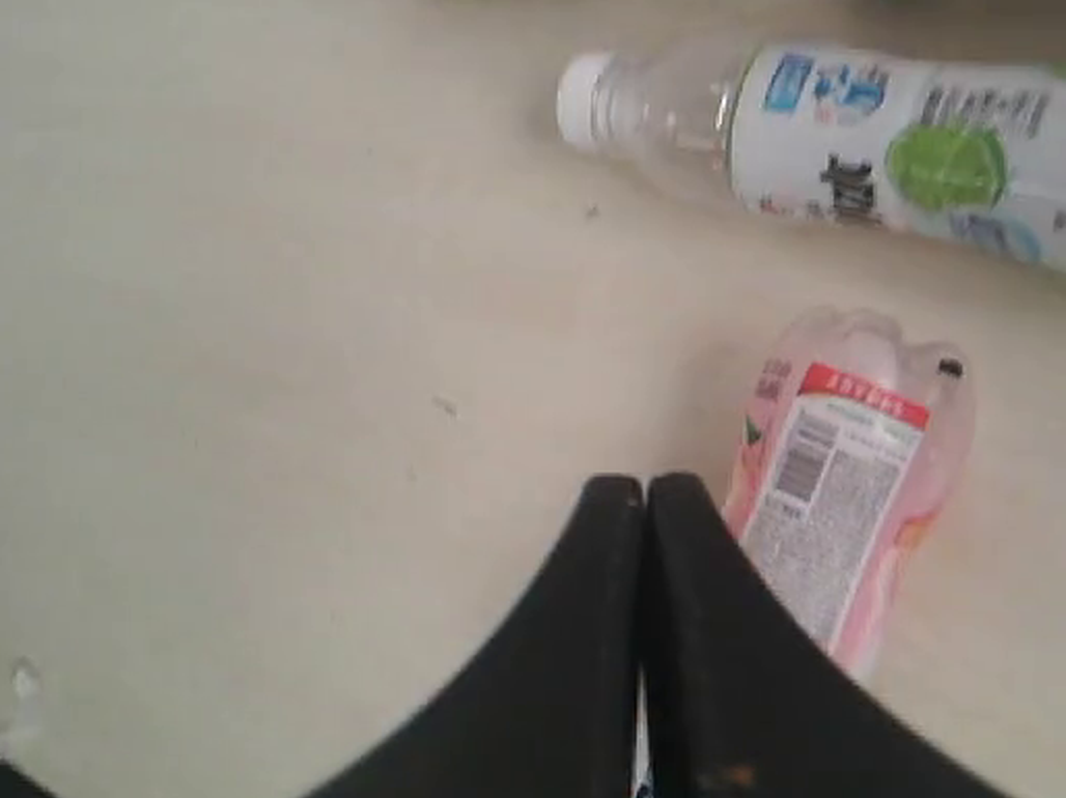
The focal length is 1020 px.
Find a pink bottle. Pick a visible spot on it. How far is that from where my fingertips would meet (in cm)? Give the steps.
Where the fingertips would meet: pixel (653, 555), depth ≈ 12.0 cm
Pink bottle: pixel (851, 481), depth ≈ 28.8 cm
Ahead = object depth - fingertip depth = 28.8 - 12.0 = 16.8 cm
Right of the fingertips ≈ 5.8 cm
Down from the fingertips ≈ 2.6 cm
Total distance = √(ahead² + right² + down²) = √(16.8² + 5.8² + 2.6²) = 18.0 cm
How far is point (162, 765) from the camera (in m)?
0.425
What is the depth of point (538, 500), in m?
0.394
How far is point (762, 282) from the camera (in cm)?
38.5
